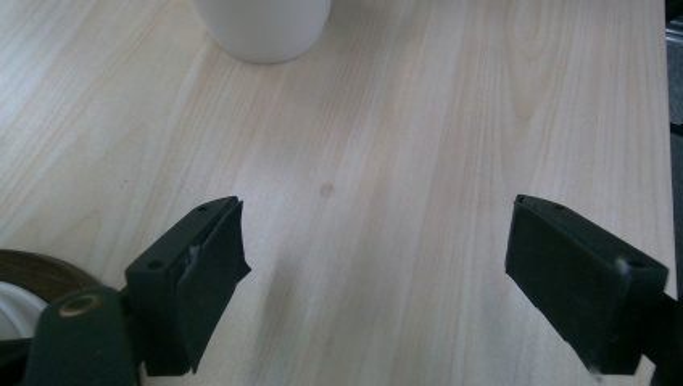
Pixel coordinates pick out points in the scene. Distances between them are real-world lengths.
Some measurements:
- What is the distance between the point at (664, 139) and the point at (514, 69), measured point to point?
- ~76 mm
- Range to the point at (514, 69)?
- ~176 mm
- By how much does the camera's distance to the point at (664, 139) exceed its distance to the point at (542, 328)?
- ~29 mm
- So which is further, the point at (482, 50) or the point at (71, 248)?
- the point at (482, 50)
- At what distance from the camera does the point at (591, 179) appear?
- ~157 mm
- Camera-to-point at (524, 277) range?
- ~90 mm
